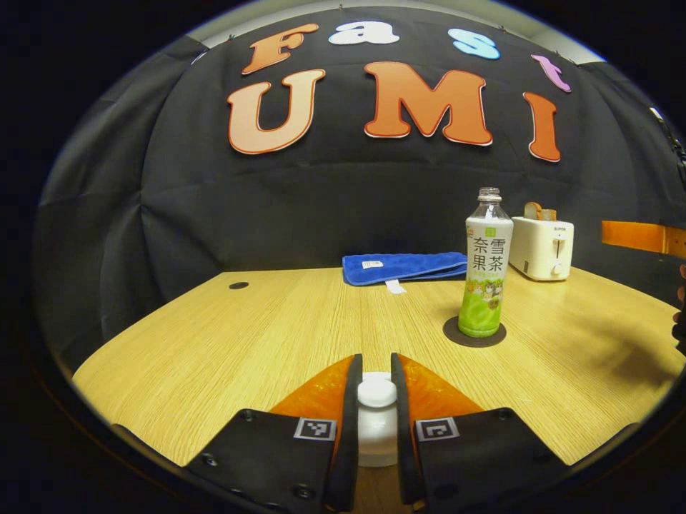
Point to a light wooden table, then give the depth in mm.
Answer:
[237, 343], 307 mm

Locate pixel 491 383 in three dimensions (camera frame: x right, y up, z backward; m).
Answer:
(0.155, -0.158, -0.172)

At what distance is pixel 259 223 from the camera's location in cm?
66.2

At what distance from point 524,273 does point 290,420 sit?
61.6cm

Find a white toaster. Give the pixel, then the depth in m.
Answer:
(542,247), 0.382 m

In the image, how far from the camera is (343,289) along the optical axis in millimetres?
534

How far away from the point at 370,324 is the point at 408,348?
0.304 ft

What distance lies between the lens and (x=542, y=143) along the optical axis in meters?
0.41

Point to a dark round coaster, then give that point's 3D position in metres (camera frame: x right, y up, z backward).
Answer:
[476,342], at (0.180, -0.135, -0.255)

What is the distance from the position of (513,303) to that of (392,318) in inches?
9.47

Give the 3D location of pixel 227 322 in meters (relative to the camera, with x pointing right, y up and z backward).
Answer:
(-0.221, -0.136, -0.377)

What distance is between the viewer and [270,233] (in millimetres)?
673

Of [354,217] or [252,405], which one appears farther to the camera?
[354,217]

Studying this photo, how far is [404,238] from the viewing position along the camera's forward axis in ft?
2.05

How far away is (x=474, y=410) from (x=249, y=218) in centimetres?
71.3

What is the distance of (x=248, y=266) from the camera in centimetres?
71.9

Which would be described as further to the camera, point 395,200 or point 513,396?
point 395,200

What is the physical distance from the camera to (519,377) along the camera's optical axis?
6.49 inches

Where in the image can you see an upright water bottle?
(485, 265)

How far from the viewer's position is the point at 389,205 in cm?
59.6

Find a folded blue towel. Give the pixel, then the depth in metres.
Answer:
(405, 267), 0.575 metres

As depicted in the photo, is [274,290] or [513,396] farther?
[274,290]
